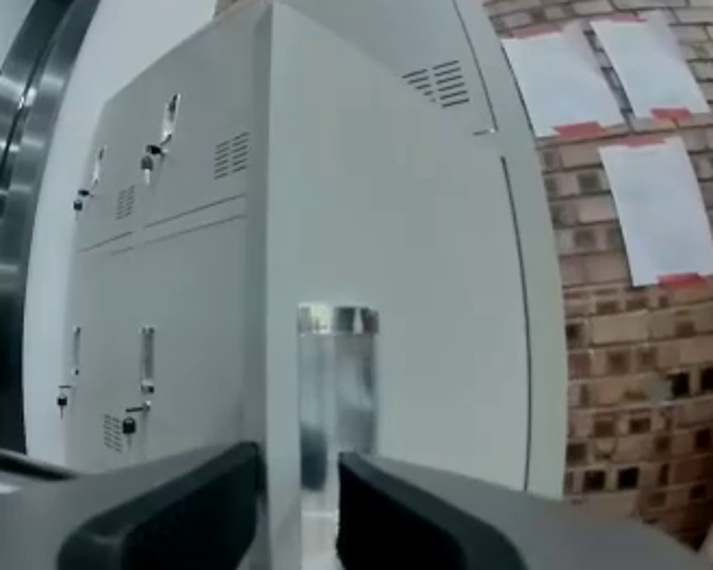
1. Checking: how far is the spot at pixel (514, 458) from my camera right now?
around 24.1 cm
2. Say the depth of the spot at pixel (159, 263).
around 46.0 cm
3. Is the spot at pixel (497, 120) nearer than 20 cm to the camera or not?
no
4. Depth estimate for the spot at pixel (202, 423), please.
around 38.7 cm
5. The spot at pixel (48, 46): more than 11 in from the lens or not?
yes
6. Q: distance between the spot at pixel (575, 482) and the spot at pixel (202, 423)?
around 70.3 cm
